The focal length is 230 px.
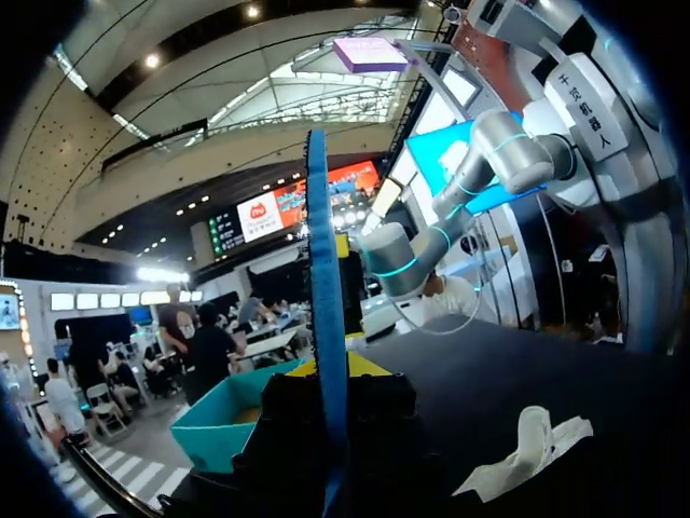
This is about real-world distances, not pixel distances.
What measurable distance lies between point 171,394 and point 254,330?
104.03 inches

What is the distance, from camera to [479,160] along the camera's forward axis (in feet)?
1.277

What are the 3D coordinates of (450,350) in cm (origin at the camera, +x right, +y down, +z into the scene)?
(34.0, 27.2, 63.2)

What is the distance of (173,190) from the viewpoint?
4.275 m

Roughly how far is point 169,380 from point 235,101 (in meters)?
6.059

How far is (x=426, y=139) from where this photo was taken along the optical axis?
1.284m

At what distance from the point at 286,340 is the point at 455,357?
1.927m

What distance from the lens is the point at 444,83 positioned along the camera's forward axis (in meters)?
1.518

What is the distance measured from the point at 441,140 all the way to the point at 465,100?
5.969 ft

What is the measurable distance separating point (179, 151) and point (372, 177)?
5.411 m

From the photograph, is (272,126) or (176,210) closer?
(272,126)

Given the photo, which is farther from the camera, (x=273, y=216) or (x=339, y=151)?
(x=273, y=216)

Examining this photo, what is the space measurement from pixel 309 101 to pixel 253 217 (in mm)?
3643

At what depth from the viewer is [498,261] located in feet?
7.660

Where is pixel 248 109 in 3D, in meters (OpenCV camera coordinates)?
(-2.147, -3.518, 3.984)

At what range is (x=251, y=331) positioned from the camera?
319.3 centimetres

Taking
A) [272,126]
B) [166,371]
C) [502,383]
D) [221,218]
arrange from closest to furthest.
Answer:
1. [502,383]
2. [166,371]
3. [272,126]
4. [221,218]

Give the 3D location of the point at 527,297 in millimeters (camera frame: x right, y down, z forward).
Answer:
(1621, 288, 1504)

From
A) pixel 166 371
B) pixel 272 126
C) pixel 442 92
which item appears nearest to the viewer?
pixel 442 92

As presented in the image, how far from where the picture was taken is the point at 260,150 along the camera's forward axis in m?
4.767

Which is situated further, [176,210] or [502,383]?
[176,210]

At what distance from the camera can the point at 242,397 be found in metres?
0.650

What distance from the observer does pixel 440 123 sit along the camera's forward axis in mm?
2889
